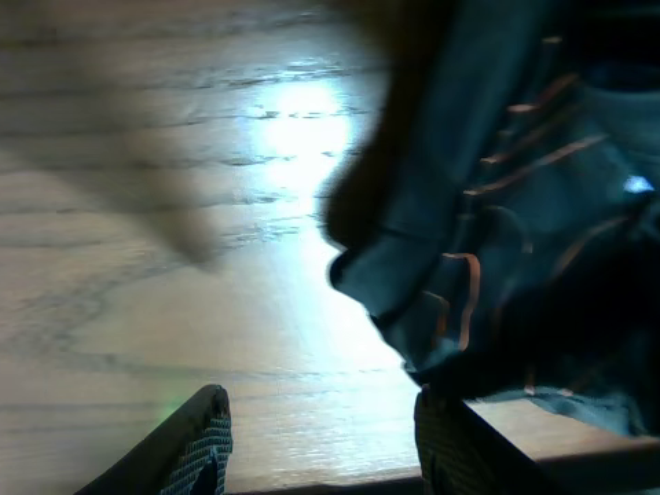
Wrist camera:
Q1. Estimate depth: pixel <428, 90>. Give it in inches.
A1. Around 2.8 inches.

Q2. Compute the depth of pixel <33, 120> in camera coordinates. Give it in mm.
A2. The camera is 71 millimetres from pixel <33, 120>.

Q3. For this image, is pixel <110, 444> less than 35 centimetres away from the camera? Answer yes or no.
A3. yes

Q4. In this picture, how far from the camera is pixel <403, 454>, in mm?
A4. About 214 millimetres.

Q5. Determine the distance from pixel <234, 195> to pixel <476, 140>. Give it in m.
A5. Approximately 0.045 metres.

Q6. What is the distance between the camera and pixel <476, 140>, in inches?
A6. Looks like 3.0 inches.

